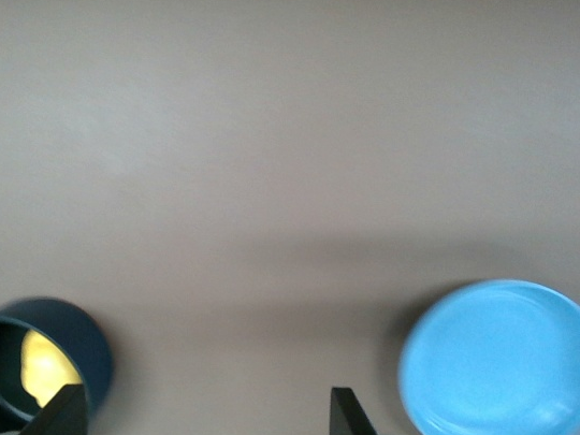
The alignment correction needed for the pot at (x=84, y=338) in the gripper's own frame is 14.4 centimetres left and 6.7 centimetres down.
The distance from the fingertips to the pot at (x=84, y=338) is 29.9 centimetres.
